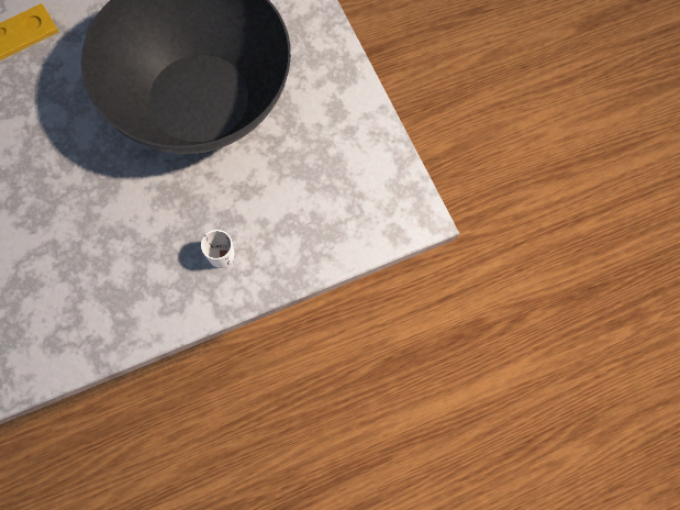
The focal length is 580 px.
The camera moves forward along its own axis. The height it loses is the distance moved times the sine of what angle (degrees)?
73 deg.
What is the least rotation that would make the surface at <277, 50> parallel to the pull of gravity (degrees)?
25 deg.
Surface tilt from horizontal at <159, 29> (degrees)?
55 deg.
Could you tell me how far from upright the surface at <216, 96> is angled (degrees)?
90 deg.
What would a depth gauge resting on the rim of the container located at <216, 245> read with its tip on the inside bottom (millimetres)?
42 millimetres.
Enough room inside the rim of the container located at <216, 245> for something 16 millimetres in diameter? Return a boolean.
True
